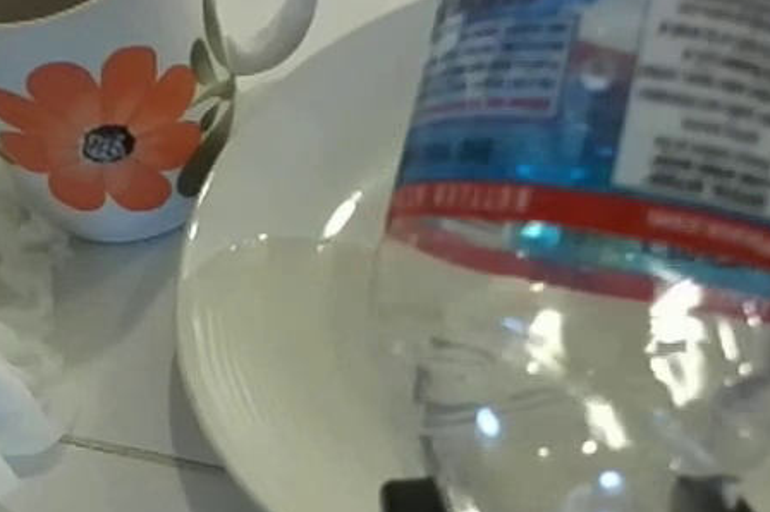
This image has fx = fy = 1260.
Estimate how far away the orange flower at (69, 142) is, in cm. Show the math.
True size ≈ 5.4 cm
Opposite edges: (7, 156), (181, 119)
Size in the image = √((181 − 7)² + (156 − 119)²) = 178 px
Distance from the camera = focal length × true size / size in the image = 1260 × 5.4 / 178 = 38.2 cm
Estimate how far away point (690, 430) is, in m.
0.143
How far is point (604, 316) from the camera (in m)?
0.140
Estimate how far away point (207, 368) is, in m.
0.354
